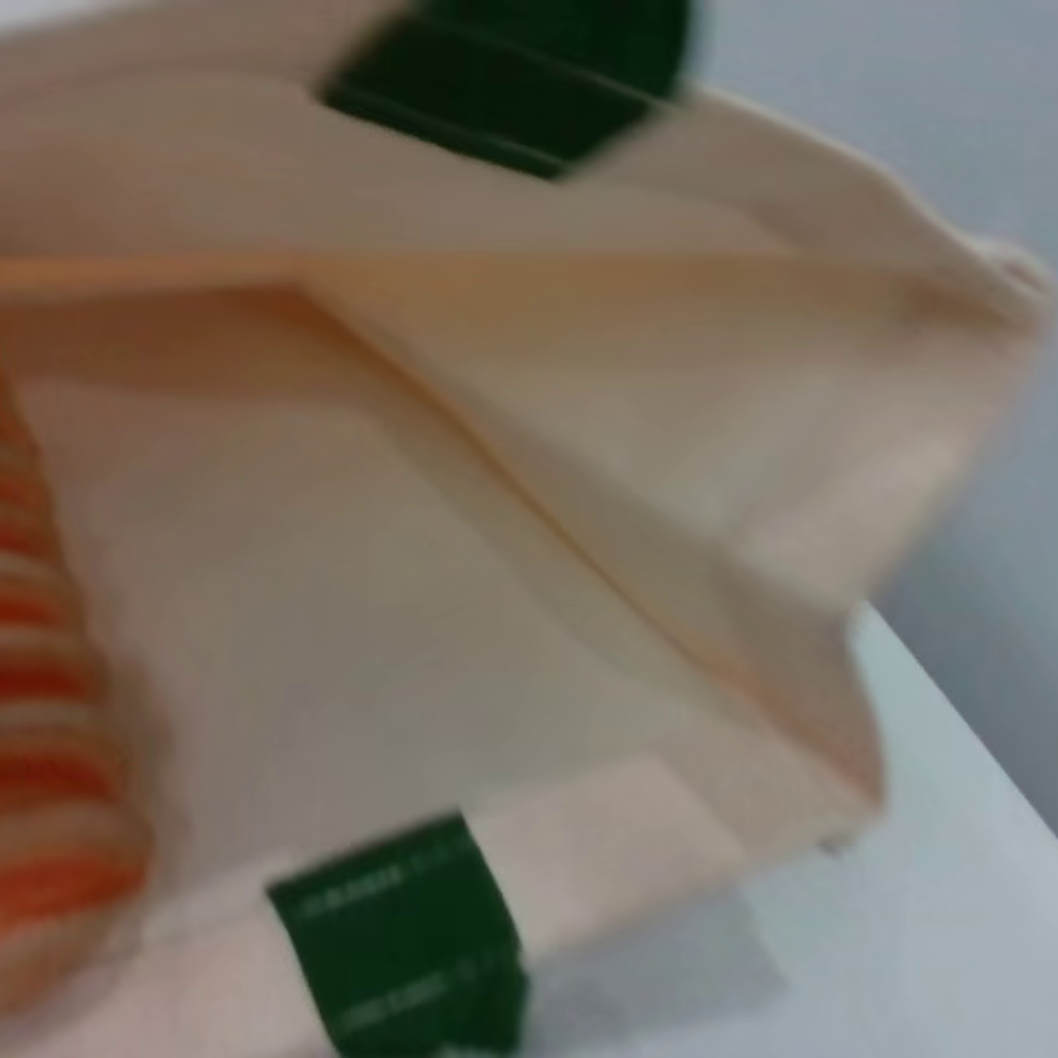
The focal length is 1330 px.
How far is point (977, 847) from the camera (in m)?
0.336
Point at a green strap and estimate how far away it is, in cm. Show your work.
Pixel: (400, 926)
Endpoints: (315, 998), (510, 920)
Apparent size = √((510 - 315)² + (998 - 920)²) = 210 px
Real size ≈ 3.5 cm
Depth = focal length × real size / apparent size = 1330 × 3.5 / 210 = 22.2 cm
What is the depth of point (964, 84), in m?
0.362
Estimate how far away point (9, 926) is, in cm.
20.1
